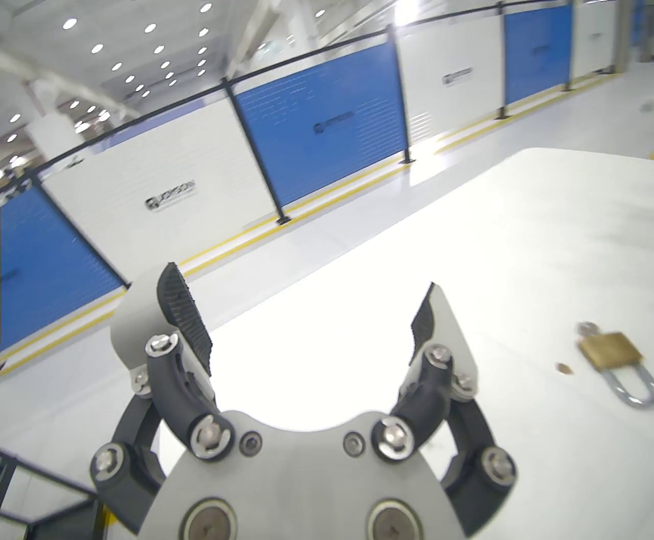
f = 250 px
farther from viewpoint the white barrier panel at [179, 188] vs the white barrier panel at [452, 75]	The white barrier panel at [452, 75].
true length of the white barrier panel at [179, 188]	133 centimetres.
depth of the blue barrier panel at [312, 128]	196 centimetres.
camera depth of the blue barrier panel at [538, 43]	231 centimetres.
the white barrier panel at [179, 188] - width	91 centimetres.
